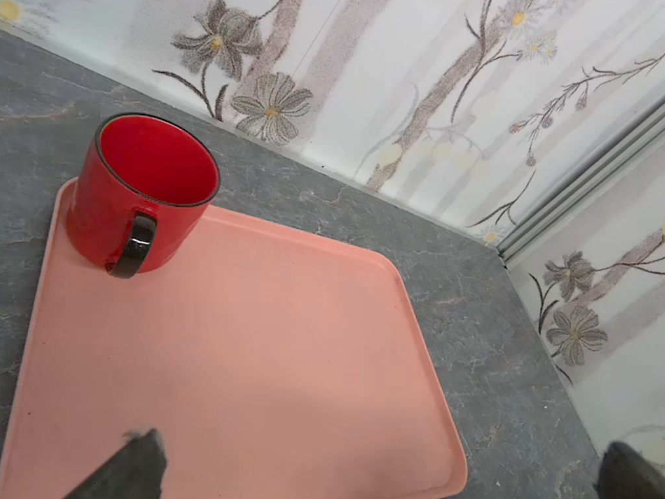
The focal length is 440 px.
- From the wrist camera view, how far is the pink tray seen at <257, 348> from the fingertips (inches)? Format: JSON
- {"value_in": 12.2}
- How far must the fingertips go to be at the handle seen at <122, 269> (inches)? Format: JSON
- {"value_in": 10.1}
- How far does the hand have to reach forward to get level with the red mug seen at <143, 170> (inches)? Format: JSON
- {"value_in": 11.0}
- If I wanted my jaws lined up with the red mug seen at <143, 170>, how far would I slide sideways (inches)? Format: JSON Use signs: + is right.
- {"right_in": -7.5}
